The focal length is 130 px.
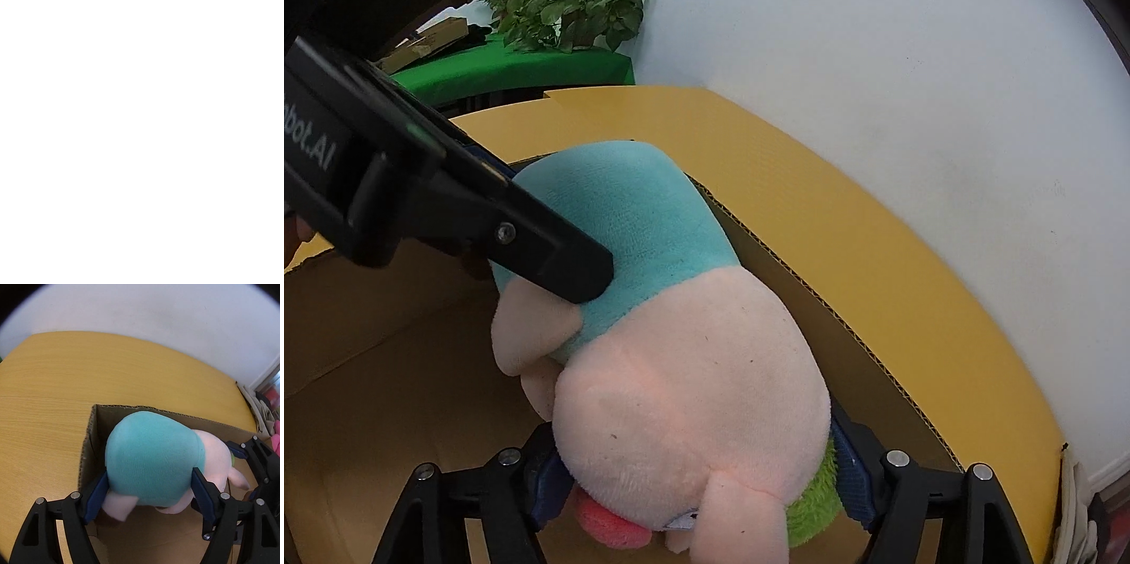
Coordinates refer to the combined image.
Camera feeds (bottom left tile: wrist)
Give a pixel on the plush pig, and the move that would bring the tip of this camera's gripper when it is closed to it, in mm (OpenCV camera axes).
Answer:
[155, 465], offset (2, -13, -32)

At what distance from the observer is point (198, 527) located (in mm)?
151

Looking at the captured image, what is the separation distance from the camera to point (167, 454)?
0.321 ft

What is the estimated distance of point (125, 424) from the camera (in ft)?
0.37

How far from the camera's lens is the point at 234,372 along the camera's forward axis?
58.6 centimetres

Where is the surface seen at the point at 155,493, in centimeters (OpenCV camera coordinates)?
(1.2, 5.3, 9.3)

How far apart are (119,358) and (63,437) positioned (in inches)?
10.46

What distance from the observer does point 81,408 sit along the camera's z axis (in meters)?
0.22

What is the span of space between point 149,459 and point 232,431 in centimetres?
18.2

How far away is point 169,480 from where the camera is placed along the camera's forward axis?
0.311ft

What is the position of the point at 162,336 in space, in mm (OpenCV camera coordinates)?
(85, -368, 461)

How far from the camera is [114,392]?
0.26m

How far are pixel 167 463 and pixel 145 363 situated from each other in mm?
337

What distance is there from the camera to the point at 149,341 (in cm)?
48.3

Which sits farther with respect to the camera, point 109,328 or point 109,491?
point 109,328

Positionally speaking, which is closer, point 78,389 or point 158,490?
point 158,490

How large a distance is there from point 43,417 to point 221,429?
11.73 inches

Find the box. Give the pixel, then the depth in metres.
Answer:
[88, 439], 0.114 metres
